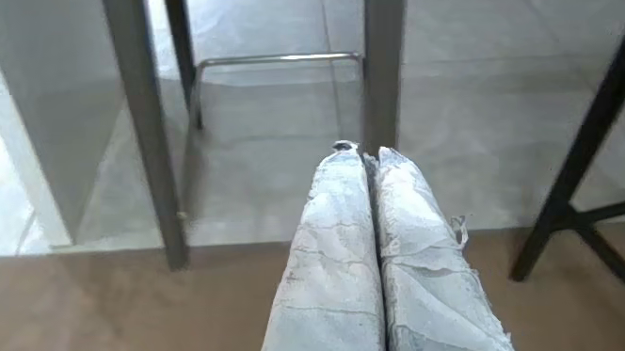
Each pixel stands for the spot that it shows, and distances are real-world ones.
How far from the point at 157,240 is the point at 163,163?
0.25 metres

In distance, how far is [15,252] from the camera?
108.0 centimetres

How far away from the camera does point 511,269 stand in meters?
1.01

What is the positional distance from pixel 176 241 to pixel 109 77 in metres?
0.54

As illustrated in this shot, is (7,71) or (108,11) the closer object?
(108,11)

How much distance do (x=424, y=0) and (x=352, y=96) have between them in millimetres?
569

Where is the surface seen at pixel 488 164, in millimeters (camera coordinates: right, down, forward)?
(356, -22, 1239)

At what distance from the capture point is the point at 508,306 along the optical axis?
3.166 ft

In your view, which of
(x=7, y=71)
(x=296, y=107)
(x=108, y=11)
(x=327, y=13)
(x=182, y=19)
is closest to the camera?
(x=108, y=11)

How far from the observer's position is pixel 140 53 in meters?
0.78

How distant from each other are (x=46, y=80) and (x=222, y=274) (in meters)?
0.44

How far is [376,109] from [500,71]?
0.79 m

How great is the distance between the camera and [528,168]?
122.4 centimetres

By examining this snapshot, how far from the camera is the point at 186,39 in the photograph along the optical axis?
1215mm

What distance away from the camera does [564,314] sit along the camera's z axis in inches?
37.34

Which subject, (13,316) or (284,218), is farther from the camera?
(284,218)

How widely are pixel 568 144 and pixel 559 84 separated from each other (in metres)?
0.24

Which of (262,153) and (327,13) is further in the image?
(327,13)

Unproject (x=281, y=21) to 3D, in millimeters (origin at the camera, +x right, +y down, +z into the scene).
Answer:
(-88, -440, 1765)

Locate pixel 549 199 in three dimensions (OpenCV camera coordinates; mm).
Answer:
(343, 35, 882)

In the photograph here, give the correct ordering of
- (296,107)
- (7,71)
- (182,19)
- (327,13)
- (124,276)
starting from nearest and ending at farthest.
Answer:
(7,71)
(124,276)
(182,19)
(296,107)
(327,13)

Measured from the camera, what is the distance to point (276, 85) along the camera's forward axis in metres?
1.49

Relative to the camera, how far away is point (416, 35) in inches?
66.10
